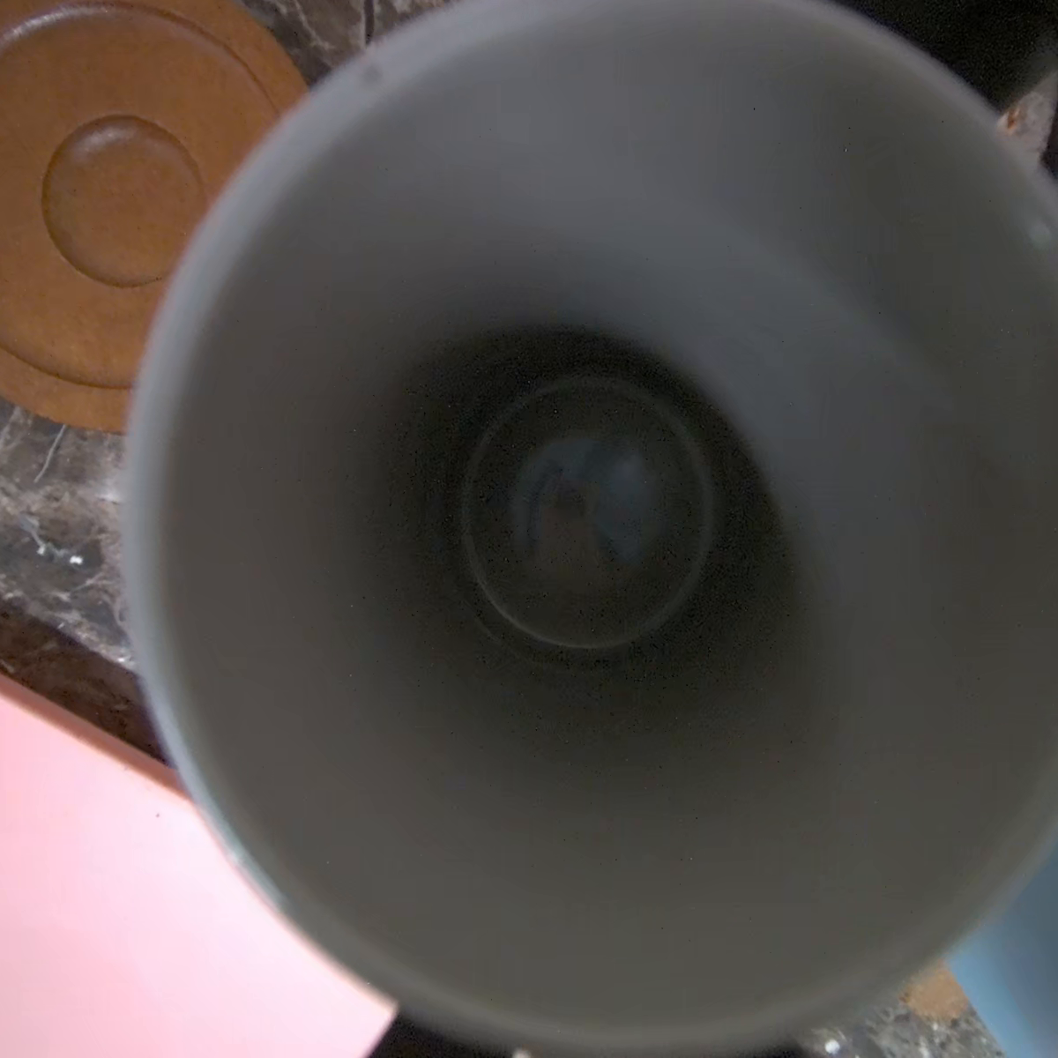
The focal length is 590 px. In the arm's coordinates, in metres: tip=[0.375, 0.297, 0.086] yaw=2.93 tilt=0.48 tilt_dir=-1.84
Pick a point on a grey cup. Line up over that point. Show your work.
Grey cup: pixel (652, 839)
Spot straight below the gripper: (571, 720)
Error right in the picture ≈ 0.008 m
Error up in the picture ≈ 0.015 m, ignoring height (the point only appears below the landing spot because of the viewpoint)
Picture right, in the arm's axes = (cos(yaw), sin(yaw)) = (cos(2.93), sin(2.93)) = (-0.978, 0.210)
Picture up, in the arm's axes = (-sin(yaw), cos(yaw)) = (-0.210, -0.978)
Move = error right × picture right + error up × picture up = 0.008 × (-0.978, 0.210) + 0.015 × (-0.210, -0.978) = (-0.011, -0.013) m
Goal = tip + move = (0.375, 0.297) + (-0.011, -0.013) = (0.364, 0.284) m
Distance to move = √((-0.011)² + (-0.013)²) = 0.017 m
Lined up to begin with (within 0.02 m)? 0.017 < 0.02, so yes
